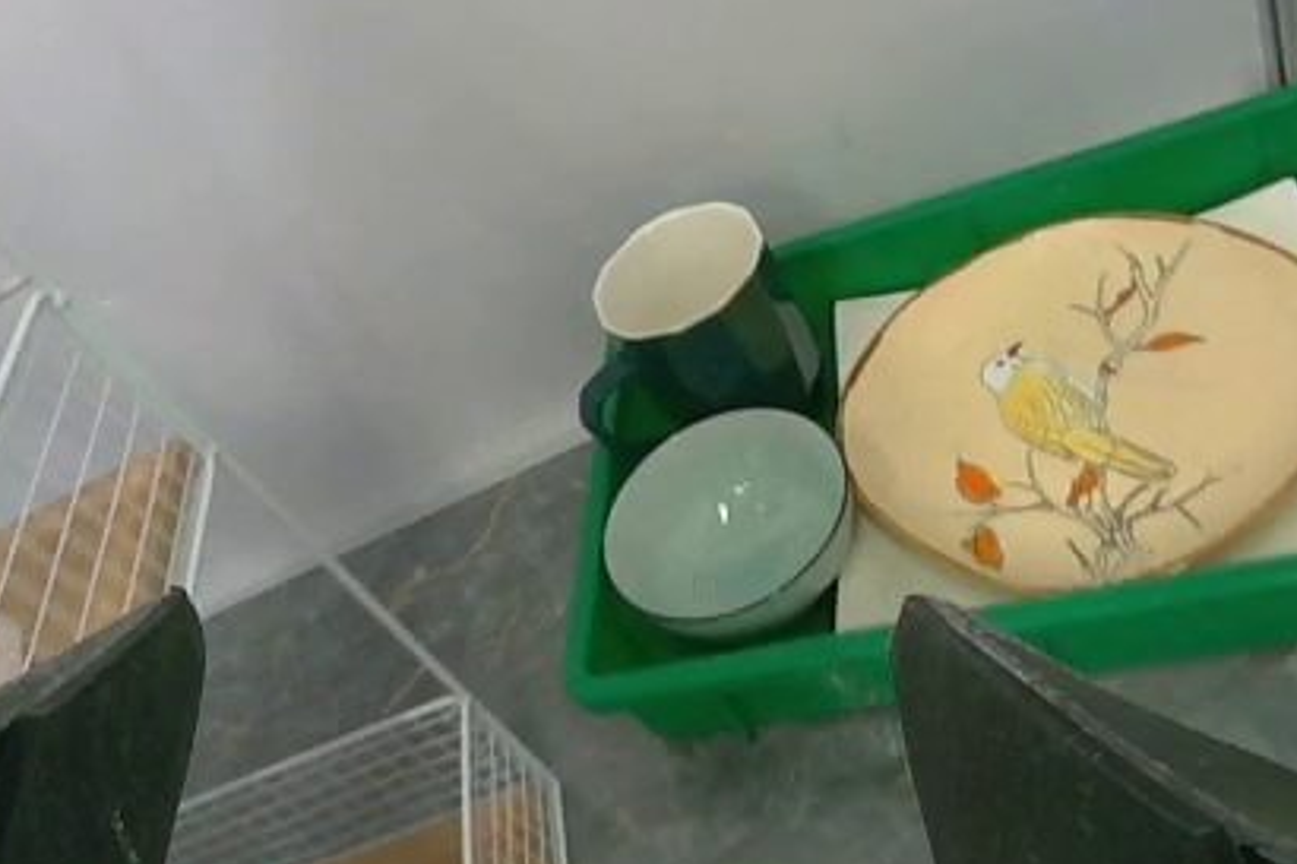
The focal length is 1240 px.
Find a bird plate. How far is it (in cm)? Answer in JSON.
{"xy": [1077, 413], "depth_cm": 51.6}
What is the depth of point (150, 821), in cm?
13.1
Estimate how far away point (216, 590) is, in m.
0.769
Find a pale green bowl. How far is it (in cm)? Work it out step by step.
Pixel: (726, 539)
Endpoints: (614, 585), (843, 471)
Span in pixels = √((843 − 614)² + (585 − 471)²) = 256 px
Actual span ≈ 10.7 cm
Depth = focal length × actual span ÷ span in pixels = 1240 × 10.7 ÷ 256 = 51.8 cm
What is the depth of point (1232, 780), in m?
0.089
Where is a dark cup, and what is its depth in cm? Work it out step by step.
Pixel: (697, 308)
Endpoints: (664, 215), (706, 416)
Span in pixels = √((706 − 664)² + (416 − 215)²) = 205 px
Actual span ≈ 9.9 cm
Depth = focal length × actual span ÷ span in pixels = 1240 × 9.9 ÷ 205 = 59.9 cm
